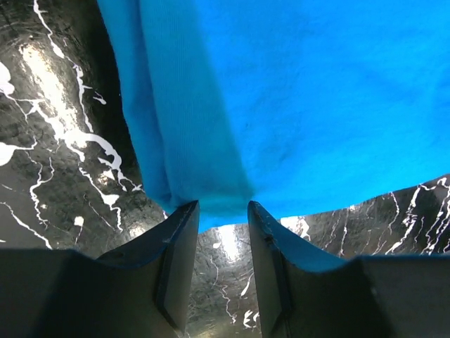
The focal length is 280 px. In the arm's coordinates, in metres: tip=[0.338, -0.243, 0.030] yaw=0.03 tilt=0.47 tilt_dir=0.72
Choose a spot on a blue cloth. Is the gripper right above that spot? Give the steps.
Blue cloth: at (304, 107)
Spot straight below the gripper: (222, 207)
Gap right in the picture ~ 0.033 m
Gap up in the picture ~ 0.057 m
Picture right, in the arm's axes = (cos(yaw), sin(yaw)) = (cos(0.03), sin(0.03)) = (1.000, 0.030)
Picture up, in the arm's axes = (-sin(yaw), cos(yaw)) = (-0.030, 1.000)
Move = gap right * picture right + gap up * picture up = 0.033 * (1.000, 0.030) + 0.057 * (-0.030, 1.000) = (0.031, 0.058) m
Goal = tip + move = (0.338, -0.243) + (0.031, 0.058) = (0.369, -0.185) m
Length of the move = sqrt(0.031**2 + 0.058**2) = 0.066 m
Lined up (within 0.02 m)? 0.066 >= 0.02, so no
